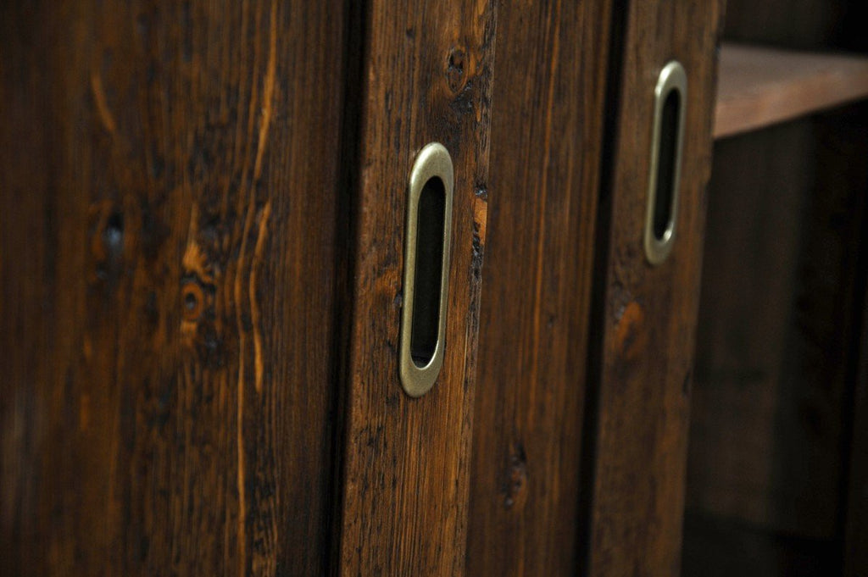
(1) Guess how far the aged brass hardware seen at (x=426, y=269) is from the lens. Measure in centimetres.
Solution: ~68.4 centimetres
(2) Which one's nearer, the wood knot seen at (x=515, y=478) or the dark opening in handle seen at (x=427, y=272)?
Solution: the dark opening in handle
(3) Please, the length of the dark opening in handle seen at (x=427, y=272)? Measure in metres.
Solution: ~0.087 metres
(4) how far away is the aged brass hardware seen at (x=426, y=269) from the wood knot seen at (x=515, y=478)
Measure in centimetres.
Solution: ~16.2 centimetres
